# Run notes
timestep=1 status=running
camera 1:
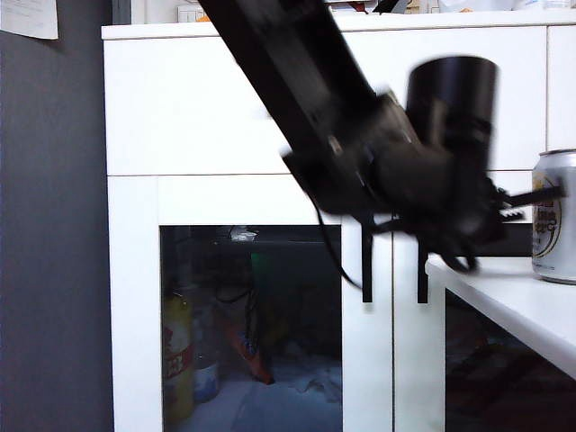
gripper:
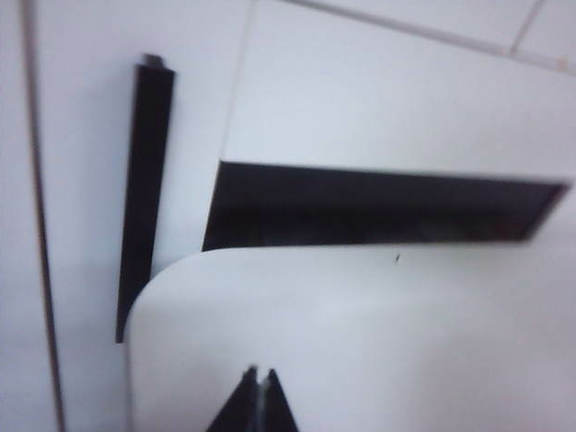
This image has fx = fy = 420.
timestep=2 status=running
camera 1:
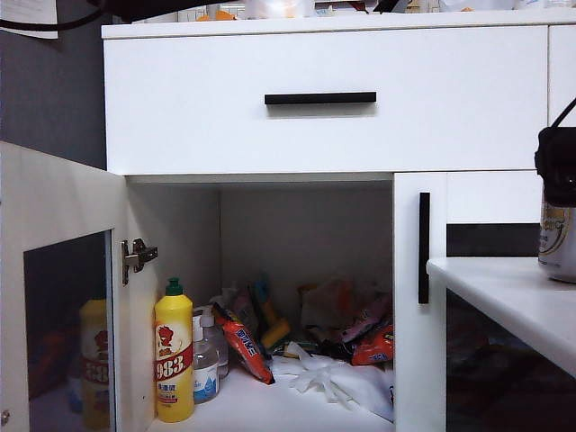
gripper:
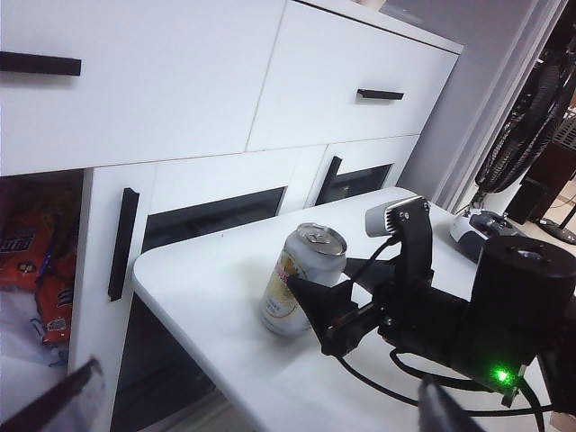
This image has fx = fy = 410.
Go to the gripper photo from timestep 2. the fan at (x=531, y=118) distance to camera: 114.6 centimeters
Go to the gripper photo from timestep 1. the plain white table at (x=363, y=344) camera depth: 18.4 centimeters
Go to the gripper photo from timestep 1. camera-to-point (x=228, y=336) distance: 17.1 centimeters
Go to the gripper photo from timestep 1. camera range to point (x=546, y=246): 30.0 centimeters
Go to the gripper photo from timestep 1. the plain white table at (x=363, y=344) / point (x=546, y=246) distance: 19.6 centimeters
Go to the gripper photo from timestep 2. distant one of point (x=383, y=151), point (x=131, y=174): Point (x=383, y=151)
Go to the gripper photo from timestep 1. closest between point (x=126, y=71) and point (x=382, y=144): Point (x=126, y=71)
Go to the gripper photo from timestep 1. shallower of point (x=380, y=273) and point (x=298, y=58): Point (x=298, y=58)
